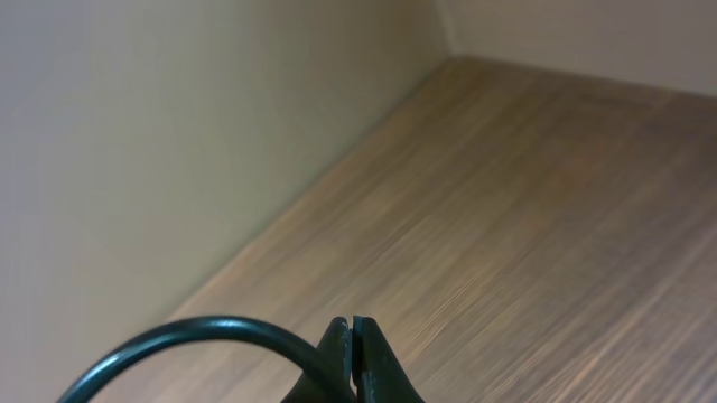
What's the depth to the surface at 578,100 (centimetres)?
Maybe 51.9 cm.
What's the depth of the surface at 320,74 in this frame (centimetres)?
61.0 cm or so.
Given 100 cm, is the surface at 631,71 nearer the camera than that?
yes
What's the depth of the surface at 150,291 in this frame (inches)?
25.1 in.
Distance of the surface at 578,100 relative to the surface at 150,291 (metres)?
0.758 m
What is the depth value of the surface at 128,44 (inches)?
I'd say 18.3 in.
